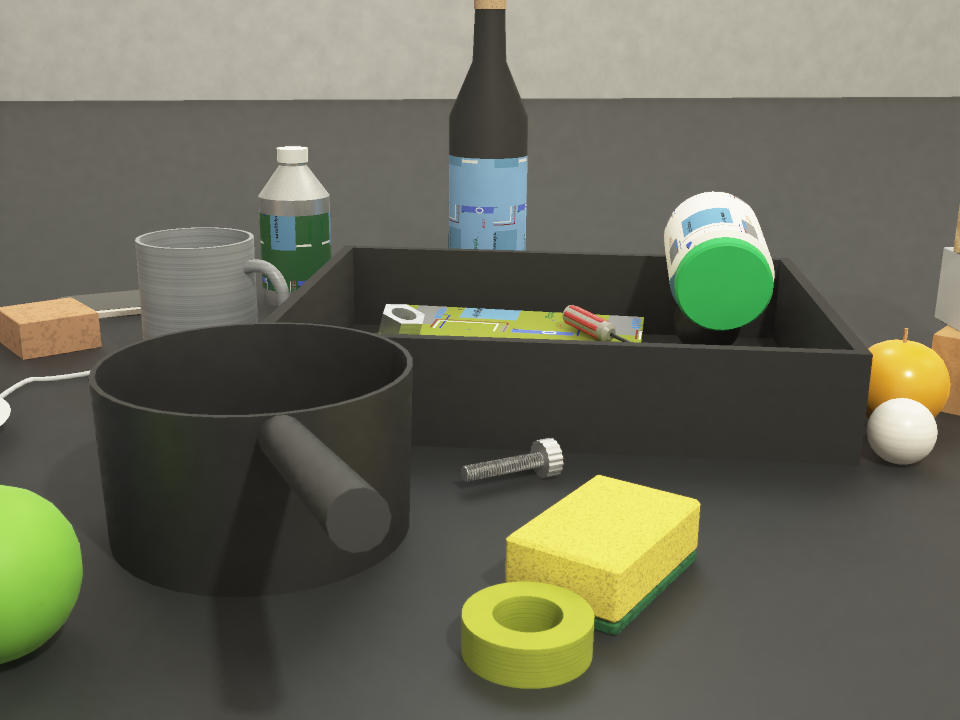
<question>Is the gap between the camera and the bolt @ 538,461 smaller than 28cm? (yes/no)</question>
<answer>no</answer>
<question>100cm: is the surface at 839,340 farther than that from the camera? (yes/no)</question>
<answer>no</answer>
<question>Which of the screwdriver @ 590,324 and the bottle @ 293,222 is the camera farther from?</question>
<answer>the bottle</answer>
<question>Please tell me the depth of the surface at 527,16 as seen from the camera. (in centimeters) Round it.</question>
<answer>roughly 406cm</answer>
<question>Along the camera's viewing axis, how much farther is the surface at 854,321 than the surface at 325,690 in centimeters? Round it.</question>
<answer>roughly 60cm</answer>
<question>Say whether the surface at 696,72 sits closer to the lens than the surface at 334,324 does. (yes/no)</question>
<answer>no</answer>
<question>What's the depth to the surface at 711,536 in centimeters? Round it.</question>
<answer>roughly 61cm</answer>
